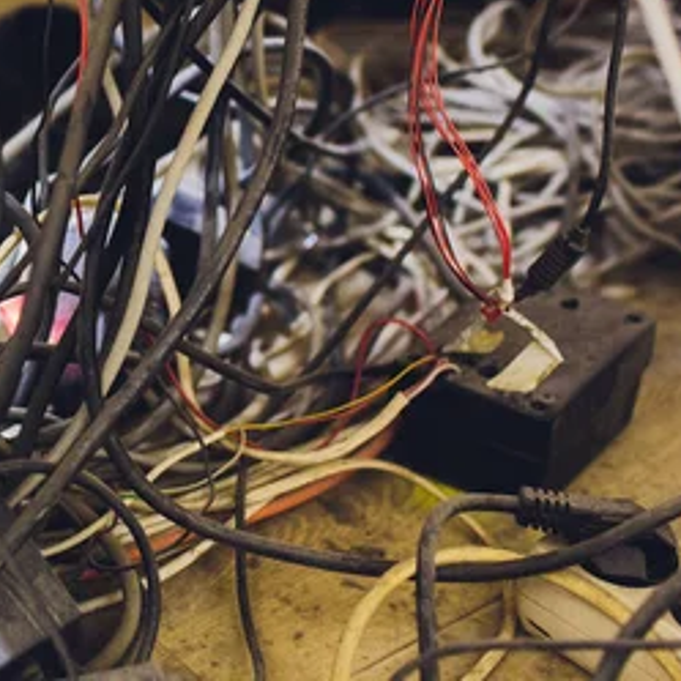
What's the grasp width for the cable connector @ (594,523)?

Approximately 32 mm

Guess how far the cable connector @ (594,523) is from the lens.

Approximately 1020 mm

